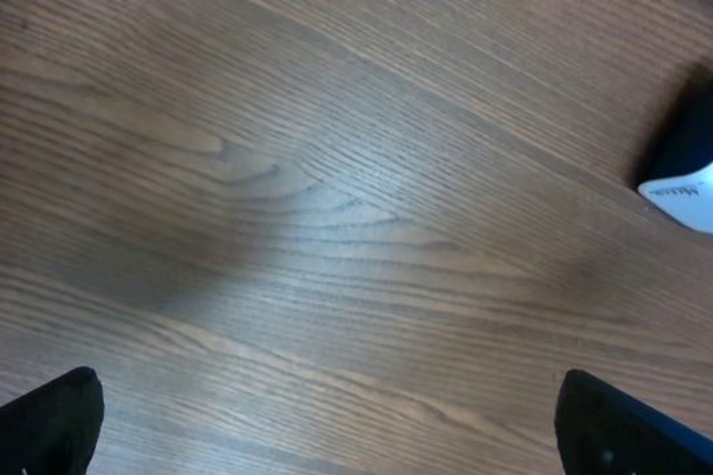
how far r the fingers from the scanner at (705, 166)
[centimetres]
34.6 centimetres

